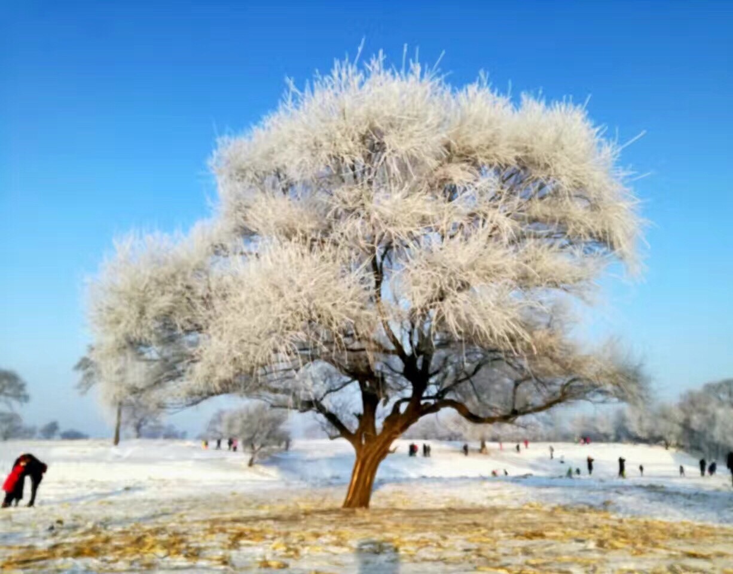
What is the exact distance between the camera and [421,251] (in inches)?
473

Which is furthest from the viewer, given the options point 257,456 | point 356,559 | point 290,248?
point 257,456

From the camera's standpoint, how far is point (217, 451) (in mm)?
59906

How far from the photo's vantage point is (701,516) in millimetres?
14195

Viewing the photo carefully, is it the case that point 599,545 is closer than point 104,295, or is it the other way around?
point 599,545

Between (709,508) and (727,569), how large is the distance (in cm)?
993

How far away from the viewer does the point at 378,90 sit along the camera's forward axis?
1337cm

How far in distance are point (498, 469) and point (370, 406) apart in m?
51.0

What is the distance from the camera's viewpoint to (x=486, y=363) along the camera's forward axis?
14.8m

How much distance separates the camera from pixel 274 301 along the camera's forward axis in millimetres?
11414

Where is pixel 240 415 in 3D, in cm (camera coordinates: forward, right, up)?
(5641, -1135, -1156)

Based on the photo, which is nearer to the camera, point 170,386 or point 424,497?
point 170,386

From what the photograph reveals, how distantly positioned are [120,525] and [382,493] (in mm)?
9421

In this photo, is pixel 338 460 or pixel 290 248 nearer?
pixel 290 248

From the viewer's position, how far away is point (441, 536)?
9375 millimetres

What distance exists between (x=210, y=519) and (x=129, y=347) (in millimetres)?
4138

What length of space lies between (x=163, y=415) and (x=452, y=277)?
8002 millimetres

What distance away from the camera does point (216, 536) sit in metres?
9.16

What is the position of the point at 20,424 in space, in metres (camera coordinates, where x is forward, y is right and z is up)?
(76.69, -42.20, -16.81)

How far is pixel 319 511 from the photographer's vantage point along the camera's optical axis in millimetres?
13852

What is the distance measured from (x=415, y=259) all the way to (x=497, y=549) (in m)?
5.64

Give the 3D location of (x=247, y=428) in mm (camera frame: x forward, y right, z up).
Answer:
(51938, -9856, -11684)

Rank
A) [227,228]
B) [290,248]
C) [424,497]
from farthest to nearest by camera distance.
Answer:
[424,497] → [227,228] → [290,248]
